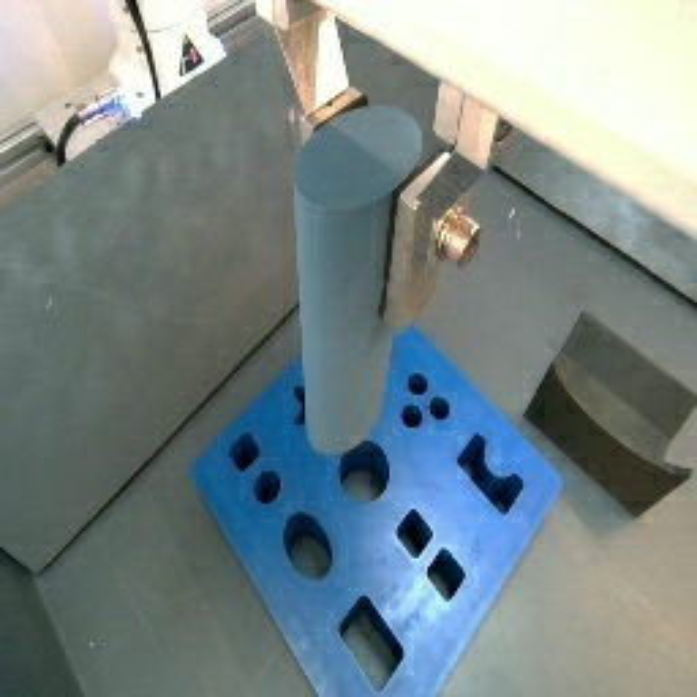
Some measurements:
Say how much deeper the brown curved block located at <622, 412> sits than pixel <36, 189>. Round it. Write numbers in words. Answer: Eight centimetres
How much extra distance from the camera does pixel <243, 584> have compared with pixel <347, 112>? Round it. Write numbers in words. Answer: Twenty-four centimetres
I need to know: is the blue holed block located at <379, 521> over 60 centimetres from the camera? Answer: Nope
Would you say pixel <581, 407> lies more than 30 centimetres from where the camera is? Answer: Yep
